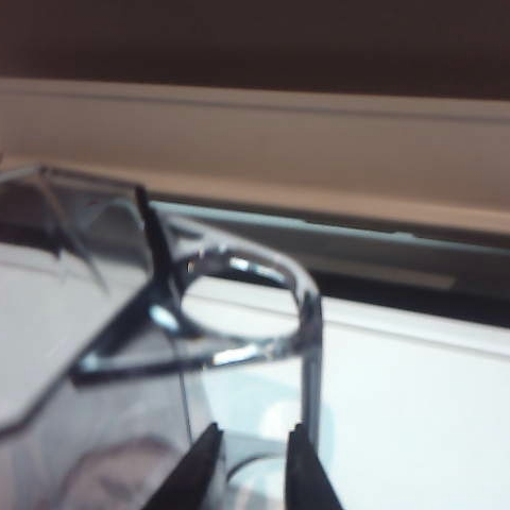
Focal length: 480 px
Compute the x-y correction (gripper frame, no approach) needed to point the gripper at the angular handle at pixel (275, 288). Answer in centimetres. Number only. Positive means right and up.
[-0.6, -5.1]
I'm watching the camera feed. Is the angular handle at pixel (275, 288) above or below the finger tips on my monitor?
above
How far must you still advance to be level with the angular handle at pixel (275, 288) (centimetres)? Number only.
12.3
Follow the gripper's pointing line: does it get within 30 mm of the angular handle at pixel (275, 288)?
no
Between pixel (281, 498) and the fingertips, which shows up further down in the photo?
pixel (281, 498)
